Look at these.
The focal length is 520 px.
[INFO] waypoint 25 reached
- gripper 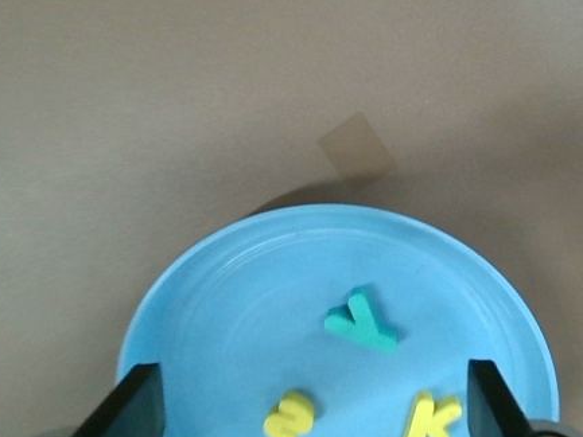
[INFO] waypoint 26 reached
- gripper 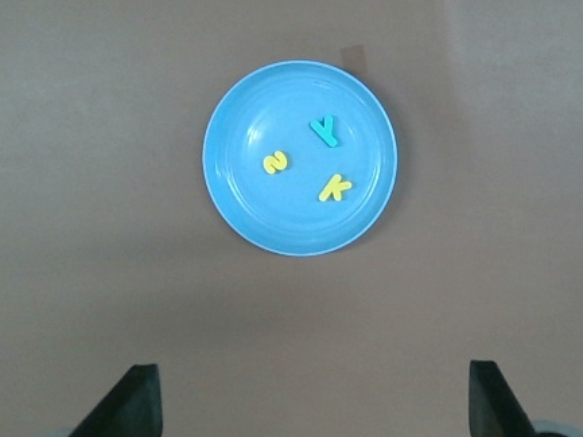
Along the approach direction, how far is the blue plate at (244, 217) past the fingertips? 0.383 m.
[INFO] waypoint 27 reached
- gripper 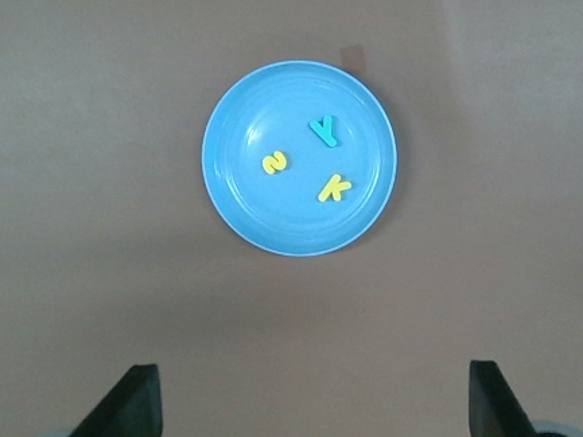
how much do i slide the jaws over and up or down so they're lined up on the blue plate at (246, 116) 0.098 m left; 0.090 m up.
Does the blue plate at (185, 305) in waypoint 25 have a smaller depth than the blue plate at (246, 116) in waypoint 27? Yes.
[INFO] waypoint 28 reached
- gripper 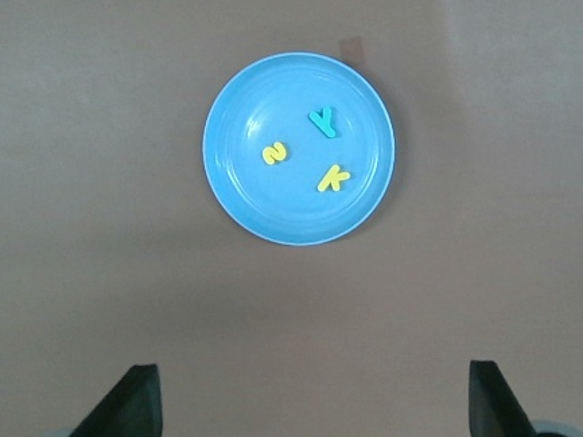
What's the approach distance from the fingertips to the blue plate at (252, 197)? 0.396 m.
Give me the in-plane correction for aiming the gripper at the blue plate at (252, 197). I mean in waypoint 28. 0.095 m left; 0.005 m up.
